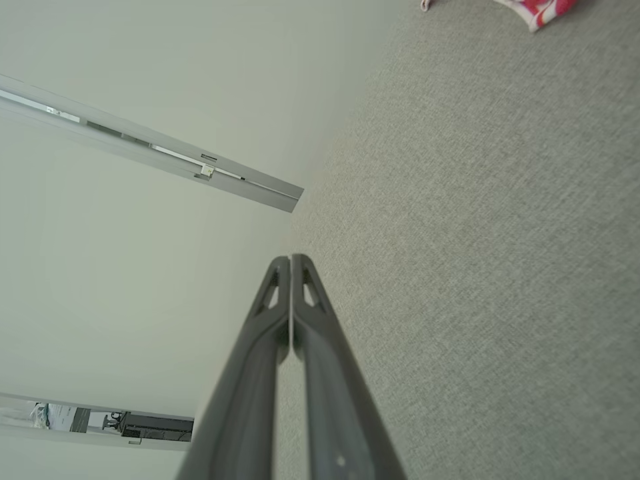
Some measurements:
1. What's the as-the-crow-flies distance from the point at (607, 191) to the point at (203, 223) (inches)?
My estimate is 30.6 in.
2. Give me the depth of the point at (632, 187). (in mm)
About 132 mm.
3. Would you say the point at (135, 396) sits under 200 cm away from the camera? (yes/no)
Yes.
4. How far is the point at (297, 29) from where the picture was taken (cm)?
Roughly 61.3 cm from the viewpoint.
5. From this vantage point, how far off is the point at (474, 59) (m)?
0.223 m from the camera.
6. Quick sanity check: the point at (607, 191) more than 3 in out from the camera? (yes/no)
Yes.
